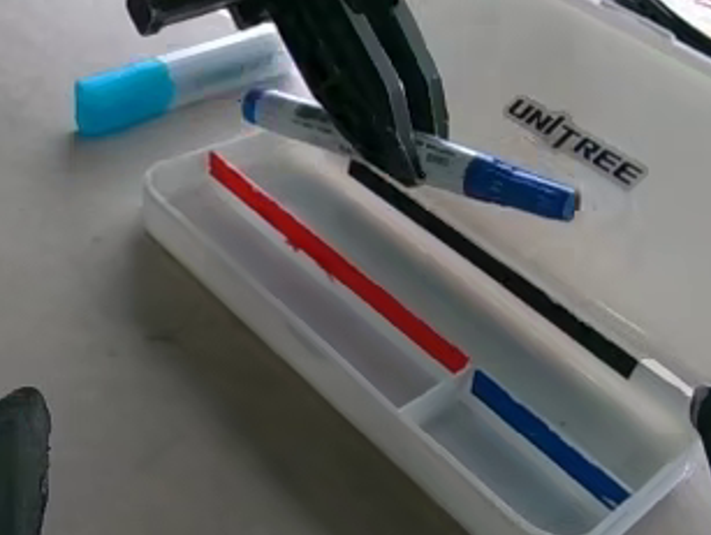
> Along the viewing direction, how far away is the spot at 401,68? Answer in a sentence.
The depth of the spot at 401,68 is 12.1 inches.
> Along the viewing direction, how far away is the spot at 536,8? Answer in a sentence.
The depth of the spot at 536,8 is 13.1 inches.
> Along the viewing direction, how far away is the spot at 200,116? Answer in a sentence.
The depth of the spot at 200,116 is 15.2 inches.
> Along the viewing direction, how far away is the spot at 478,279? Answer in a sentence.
The depth of the spot at 478,279 is 13.1 inches.
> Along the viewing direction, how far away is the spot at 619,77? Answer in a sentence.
The depth of the spot at 619,77 is 12.4 inches.
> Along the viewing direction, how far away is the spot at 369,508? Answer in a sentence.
The depth of the spot at 369,508 is 9.9 inches.
